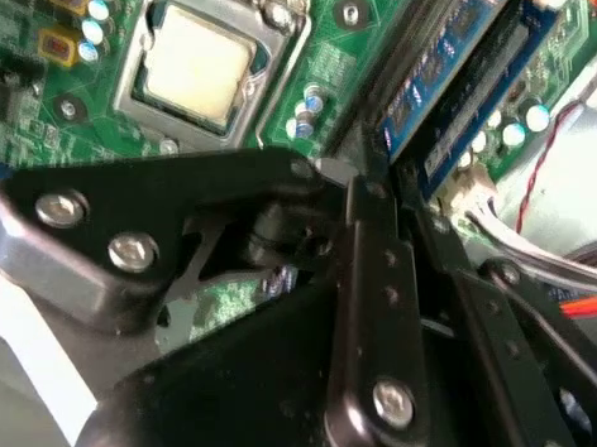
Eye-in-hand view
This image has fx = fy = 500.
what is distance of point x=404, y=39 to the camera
159 mm

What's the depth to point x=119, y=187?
88 mm

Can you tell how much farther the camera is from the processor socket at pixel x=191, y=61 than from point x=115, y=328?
85 mm

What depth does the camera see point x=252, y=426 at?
65 mm

